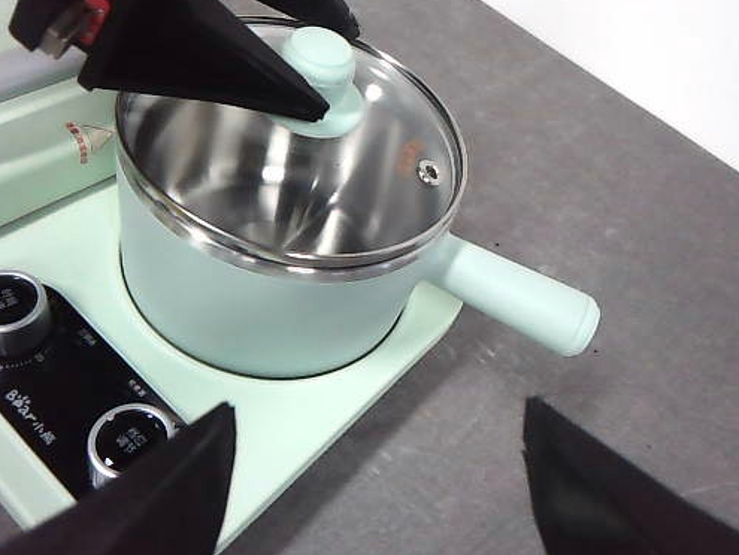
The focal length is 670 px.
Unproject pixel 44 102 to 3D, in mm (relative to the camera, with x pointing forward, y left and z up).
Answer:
(330, 159, 86)

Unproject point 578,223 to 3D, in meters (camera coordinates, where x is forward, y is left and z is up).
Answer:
(0.547, -0.171, 0.045)

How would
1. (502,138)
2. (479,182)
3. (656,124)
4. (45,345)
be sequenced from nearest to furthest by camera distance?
1. (45,345)
2. (479,182)
3. (502,138)
4. (656,124)

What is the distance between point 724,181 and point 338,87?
0.516 m

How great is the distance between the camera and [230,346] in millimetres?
303

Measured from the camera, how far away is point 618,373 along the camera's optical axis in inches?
18.09

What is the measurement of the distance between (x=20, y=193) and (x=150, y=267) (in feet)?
0.298

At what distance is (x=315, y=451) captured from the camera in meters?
0.309

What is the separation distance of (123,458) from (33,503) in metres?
0.038

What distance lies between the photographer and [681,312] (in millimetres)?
513

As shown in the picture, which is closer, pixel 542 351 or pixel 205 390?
pixel 205 390

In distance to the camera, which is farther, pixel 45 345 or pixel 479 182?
pixel 479 182

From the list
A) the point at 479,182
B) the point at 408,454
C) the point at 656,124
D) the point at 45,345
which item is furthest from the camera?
the point at 656,124

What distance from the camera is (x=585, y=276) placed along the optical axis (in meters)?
0.510

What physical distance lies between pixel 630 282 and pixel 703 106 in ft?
0.815

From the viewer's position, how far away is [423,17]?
0.685 meters

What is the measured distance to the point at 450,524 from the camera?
36.3cm

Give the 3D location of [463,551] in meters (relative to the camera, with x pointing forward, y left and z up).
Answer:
(0.356, -0.049, -0.143)

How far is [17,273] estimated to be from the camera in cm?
29.9

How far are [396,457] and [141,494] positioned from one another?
0.301 m

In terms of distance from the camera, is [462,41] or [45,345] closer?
[45,345]

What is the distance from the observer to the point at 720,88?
0.633 metres

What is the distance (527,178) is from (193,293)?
1.193 feet
